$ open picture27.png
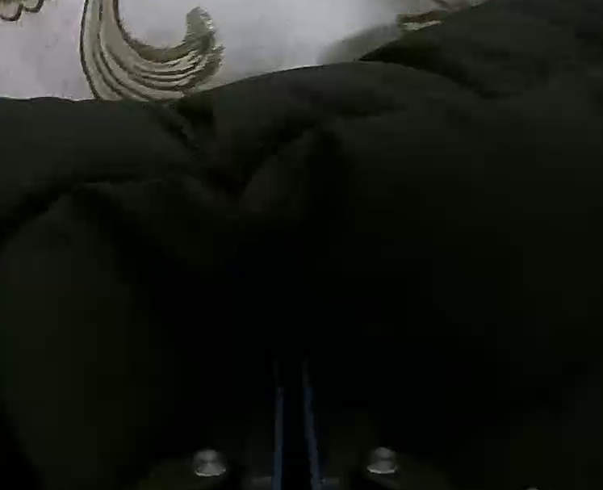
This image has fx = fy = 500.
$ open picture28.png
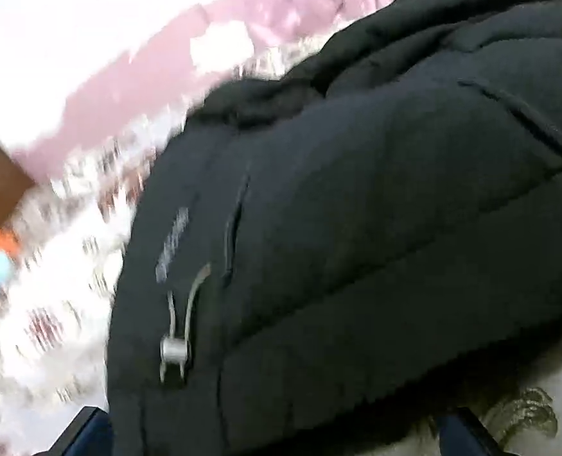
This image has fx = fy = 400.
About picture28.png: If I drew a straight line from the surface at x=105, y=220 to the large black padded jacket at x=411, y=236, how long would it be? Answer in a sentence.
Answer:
Measured in 3D, the distance from the surface at x=105, y=220 to the large black padded jacket at x=411, y=236 is 11.5 in.
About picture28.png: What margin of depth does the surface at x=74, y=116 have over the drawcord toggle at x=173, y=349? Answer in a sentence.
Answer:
The additional distance from the camera to the surface at x=74, y=116, beyond the drawcord toggle at x=173, y=349, is 50.0 in.
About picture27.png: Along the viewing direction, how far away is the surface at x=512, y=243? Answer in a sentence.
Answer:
The camera sees the surface at x=512, y=243 at a depth of 4.2 in.
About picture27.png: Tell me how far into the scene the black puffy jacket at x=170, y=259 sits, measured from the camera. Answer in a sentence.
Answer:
The photo places the black puffy jacket at x=170, y=259 at a depth of 3.5 in.
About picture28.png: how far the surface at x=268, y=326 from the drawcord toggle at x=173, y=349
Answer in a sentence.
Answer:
The real-world distance between the surface at x=268, y=326 and the drawcord toggle at x=173, y=349 is approximately 1.8 in.
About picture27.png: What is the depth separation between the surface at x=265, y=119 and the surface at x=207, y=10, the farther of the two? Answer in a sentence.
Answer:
Subtracting the depth of the surface at x=265, y=119 from that of the surface at x=207, y=10 gives 1.1 in.
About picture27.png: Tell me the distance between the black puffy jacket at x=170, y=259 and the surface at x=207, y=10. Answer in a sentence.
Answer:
The distance of the black puffy jacket at x=170, y=259 from the surface at x=207, y=10 is about 3.1 in.
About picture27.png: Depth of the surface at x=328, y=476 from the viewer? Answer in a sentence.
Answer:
From the lens, the surface at x=328, y=476 is about 3.0 in away.
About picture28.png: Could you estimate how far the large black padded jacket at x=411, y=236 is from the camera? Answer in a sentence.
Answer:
The large black padded jacket at x=411, y=236 is at a depth of 5.3 in.
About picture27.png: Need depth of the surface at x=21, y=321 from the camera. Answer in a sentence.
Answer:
By my estimate, the surface at x=21, y=321 is 3.0 in from the camera.
